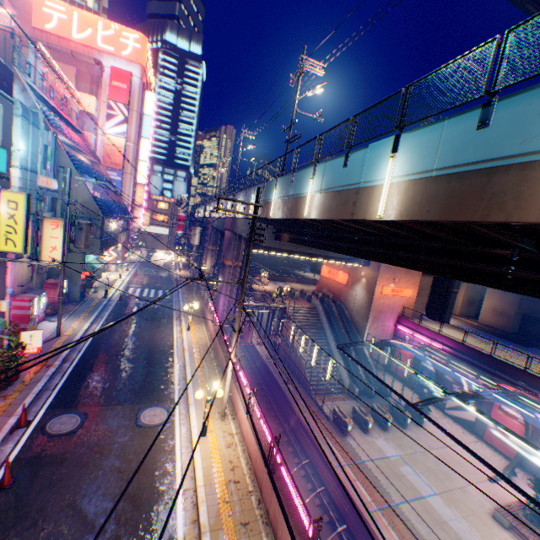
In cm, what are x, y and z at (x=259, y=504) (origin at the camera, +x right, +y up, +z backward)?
(-33, -732, -841)

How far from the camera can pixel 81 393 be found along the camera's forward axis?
12273 mm

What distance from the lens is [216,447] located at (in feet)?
33.8

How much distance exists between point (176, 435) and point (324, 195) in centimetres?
1164

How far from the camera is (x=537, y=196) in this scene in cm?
482

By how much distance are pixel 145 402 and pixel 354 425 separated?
17504 mm

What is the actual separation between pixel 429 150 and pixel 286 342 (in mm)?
27104

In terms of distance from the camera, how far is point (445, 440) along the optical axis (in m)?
22.5

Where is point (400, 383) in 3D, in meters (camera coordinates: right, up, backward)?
(15.00, -13.06, -31.06)

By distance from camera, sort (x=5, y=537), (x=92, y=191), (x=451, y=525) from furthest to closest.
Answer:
1. (x=92, y=191)
2. (x=451, y=525)
3. (x=5, y=537)

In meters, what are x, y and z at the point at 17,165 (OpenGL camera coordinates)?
(-13.33, 5.50, -14.24)

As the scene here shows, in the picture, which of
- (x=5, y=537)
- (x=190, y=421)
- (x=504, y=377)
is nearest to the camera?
(x=5, y=537)

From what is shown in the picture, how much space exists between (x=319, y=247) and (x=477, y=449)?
21.4m

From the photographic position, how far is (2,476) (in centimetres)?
818

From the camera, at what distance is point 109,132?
38.3 meters

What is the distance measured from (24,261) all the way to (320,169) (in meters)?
13.4

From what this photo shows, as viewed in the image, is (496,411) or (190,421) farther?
(496,411)

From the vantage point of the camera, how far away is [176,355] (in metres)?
17.1

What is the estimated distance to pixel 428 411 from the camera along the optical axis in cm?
2631

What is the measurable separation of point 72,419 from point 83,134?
36371 millimetres

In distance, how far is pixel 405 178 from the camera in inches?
301

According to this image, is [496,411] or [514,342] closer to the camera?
[496,411]

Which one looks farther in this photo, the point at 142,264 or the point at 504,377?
the point at 142,264
